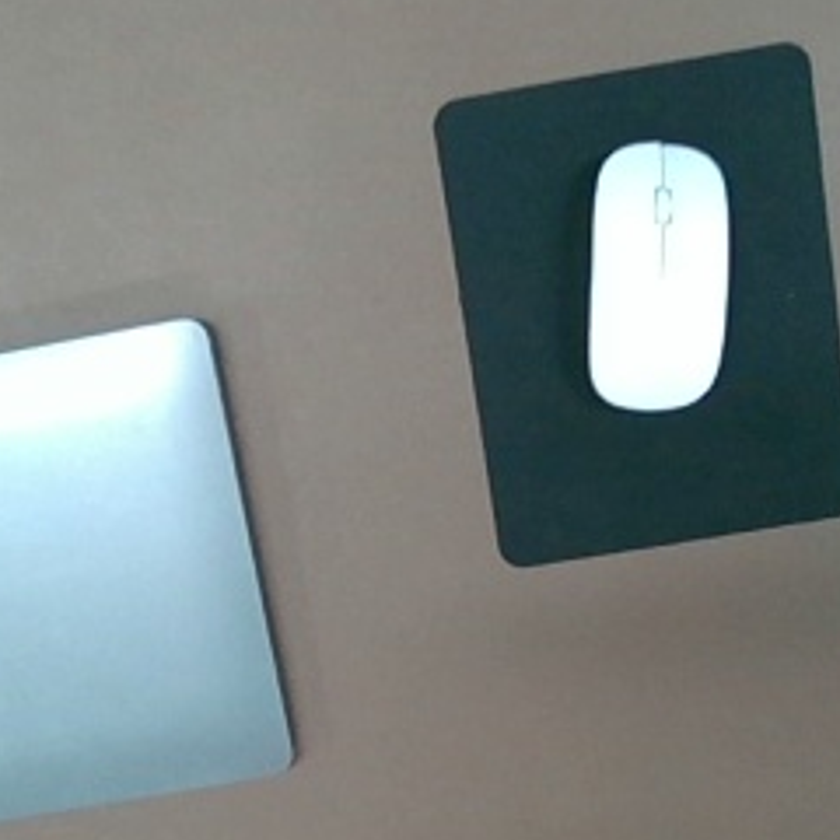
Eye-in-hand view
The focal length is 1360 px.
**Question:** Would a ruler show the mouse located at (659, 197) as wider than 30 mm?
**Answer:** Yes.

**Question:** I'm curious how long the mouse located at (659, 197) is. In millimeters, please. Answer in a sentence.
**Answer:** It's 112 mm long.

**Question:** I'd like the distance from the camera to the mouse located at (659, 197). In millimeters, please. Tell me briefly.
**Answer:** 569 mm or so.

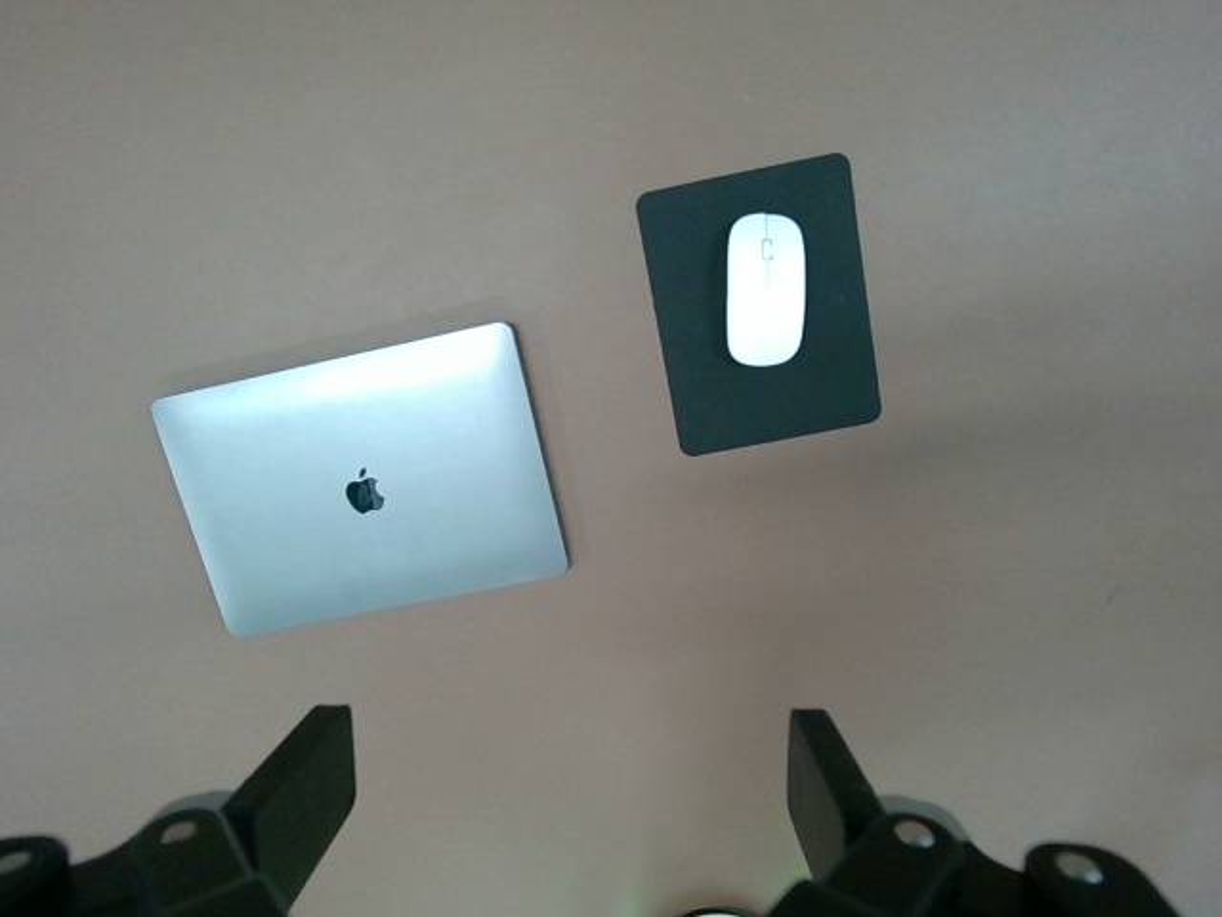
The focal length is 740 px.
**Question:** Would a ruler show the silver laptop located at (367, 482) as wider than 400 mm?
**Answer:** No.

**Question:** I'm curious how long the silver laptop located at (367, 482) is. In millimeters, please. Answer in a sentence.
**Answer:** It's 304 mm long.

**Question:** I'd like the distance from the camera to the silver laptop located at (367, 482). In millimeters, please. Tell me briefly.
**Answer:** 608 mm or so.

